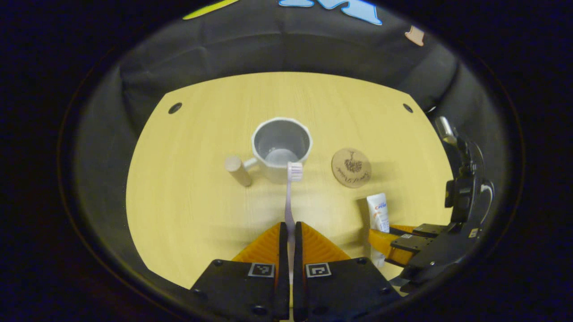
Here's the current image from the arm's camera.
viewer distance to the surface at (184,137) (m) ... 0.324
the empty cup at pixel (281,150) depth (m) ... 0.277
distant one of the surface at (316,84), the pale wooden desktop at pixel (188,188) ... surface at (316,84)
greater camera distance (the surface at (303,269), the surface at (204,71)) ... surface at (204,71)
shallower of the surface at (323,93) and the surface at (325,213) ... surface at (325,213)
